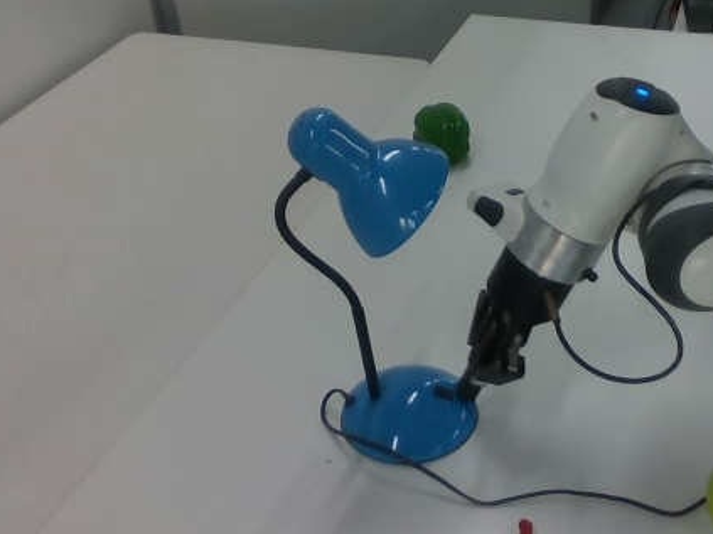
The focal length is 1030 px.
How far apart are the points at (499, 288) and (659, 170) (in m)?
0.178
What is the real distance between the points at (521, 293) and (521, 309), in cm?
1.5
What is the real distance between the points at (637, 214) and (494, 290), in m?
0.149
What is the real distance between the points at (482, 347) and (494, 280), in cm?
7.3
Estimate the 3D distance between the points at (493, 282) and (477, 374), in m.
0.096
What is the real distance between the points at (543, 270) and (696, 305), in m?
0.141
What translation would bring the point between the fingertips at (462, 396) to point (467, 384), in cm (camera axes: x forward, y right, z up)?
-2.2, 0.5, 1.4
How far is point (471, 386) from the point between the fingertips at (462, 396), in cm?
2.9
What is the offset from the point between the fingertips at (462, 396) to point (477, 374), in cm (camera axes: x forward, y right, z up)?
-5.4, 1.5, 2.6
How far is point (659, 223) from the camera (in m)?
0.841
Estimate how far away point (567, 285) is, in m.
0.943
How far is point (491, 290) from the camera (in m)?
0.947
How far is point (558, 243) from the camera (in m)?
0.888
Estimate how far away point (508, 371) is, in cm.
94.3
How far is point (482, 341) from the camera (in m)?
0.982
